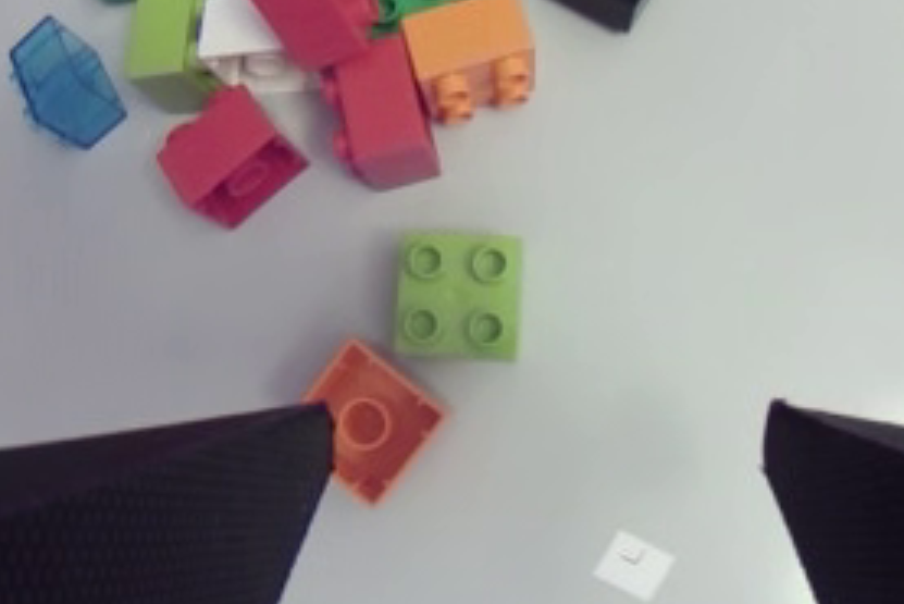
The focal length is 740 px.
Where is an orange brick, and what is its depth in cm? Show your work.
Pixel: (376, 422)
Endpoints: (313, 379), (410, 461)
Apparent span = sqrt((410 - 313)^2 + (461 - 379)^2) = 127 px
Actual span ≈ 3.2 cm
Depth = focal length * actual span / apparent span = 740 * 3.2 / 127 = 18.6 cm
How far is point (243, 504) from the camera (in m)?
0.076
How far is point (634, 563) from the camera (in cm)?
19.1
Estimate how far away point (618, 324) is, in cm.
20.4
